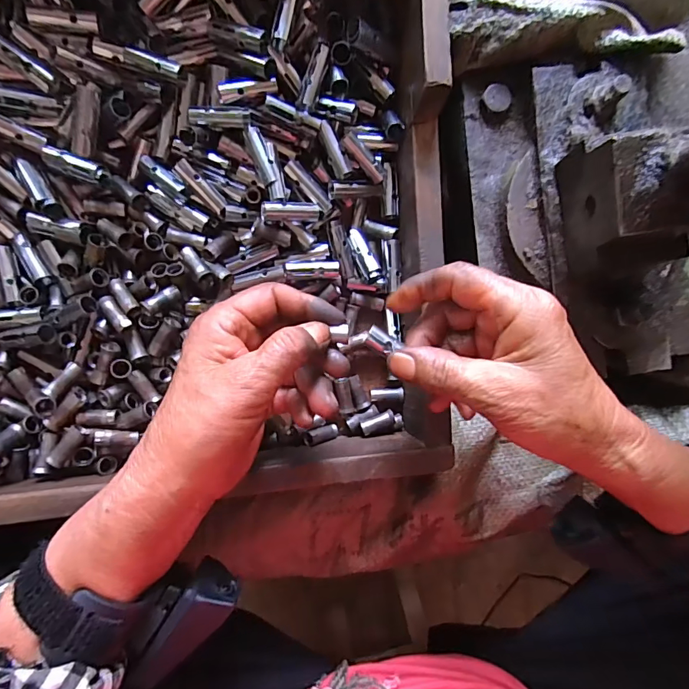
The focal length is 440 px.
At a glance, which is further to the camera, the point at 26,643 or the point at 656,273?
the point at 656,273

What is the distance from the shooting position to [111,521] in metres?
0.20

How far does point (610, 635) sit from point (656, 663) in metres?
0.03

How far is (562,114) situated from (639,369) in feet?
0.56

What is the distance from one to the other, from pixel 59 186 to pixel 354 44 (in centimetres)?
20.3

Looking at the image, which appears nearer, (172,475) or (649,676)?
(172,475)

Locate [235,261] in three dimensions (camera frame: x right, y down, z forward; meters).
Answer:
(-0.072, -0.055, 0.293)

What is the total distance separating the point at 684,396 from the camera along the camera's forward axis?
1.102 ft

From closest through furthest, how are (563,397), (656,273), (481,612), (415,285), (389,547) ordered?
(563,397), (415,285), (656,273), (389,547), (481,612)

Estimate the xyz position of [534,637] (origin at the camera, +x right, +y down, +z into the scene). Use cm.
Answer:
(17.5, 27.0, 40.7)

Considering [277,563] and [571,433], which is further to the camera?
[277,563]

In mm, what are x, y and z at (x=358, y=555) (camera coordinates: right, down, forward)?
(11, 161, 335)

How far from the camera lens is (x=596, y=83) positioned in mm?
277

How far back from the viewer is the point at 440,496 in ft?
1.02

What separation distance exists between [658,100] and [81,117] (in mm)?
379

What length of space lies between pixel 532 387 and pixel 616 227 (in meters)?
0.10

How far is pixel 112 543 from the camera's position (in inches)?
7.98

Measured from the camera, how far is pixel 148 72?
0.883 ft

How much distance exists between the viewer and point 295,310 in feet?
0.80

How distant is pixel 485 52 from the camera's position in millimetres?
284

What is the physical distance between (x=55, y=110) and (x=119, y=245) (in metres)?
0.09

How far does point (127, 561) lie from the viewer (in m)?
0.21

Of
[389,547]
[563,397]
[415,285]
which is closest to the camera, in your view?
[563,397]
